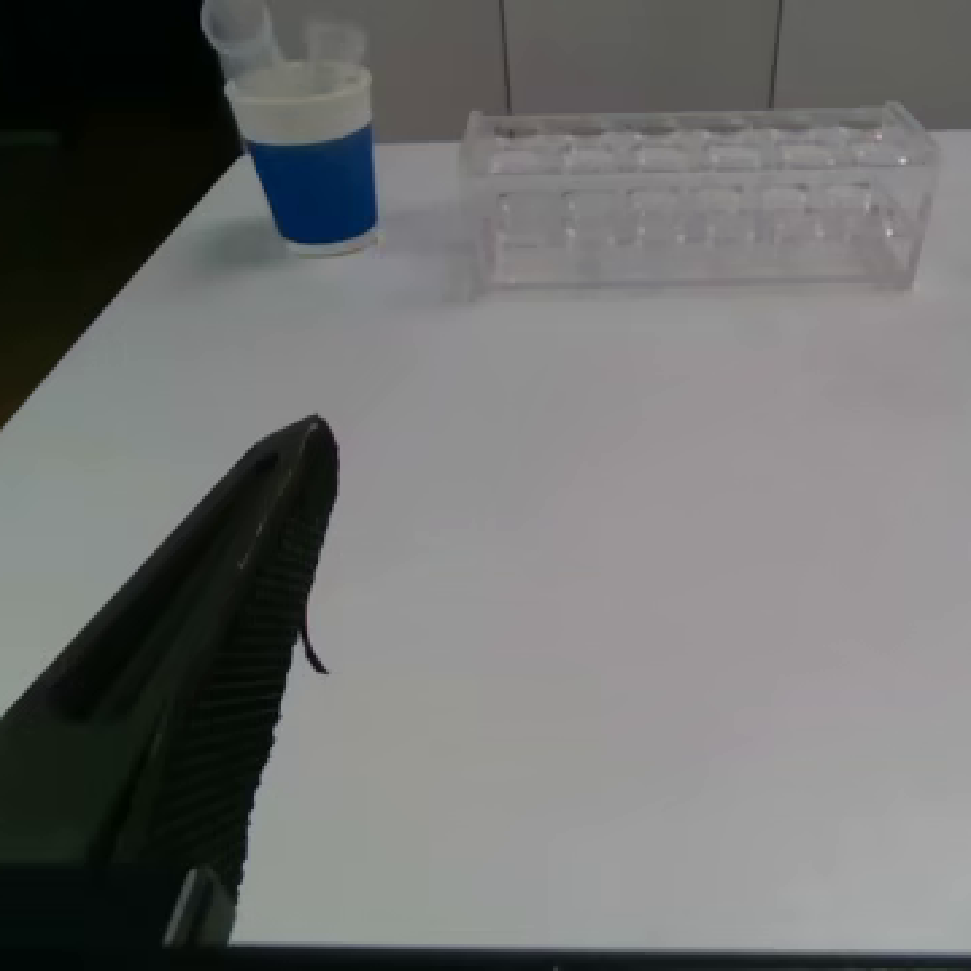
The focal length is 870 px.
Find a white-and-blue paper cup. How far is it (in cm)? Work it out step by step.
Location: (298, 103)
Opposite edges: (298, 62), (306, 254)
Span in pixels = sqrt((306 - 298)**2 + (254 - 62)**2) = 192 px
True span ~ 10.2 cm
Depth = focal length * true span / span in pixels = 870 * 10.2 / 192 = 46.2 cm
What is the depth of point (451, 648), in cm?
28.7
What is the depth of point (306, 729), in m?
0.27
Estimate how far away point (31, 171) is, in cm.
273.7
